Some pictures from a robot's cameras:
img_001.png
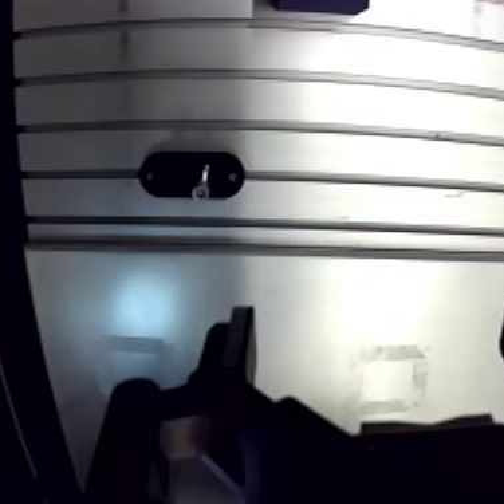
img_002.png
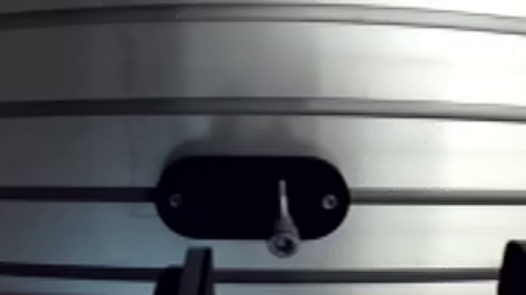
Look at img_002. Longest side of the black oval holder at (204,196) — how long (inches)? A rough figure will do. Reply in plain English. Looks like 4 inches.
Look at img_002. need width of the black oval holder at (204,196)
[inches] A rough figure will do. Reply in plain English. Something like 2 inches.
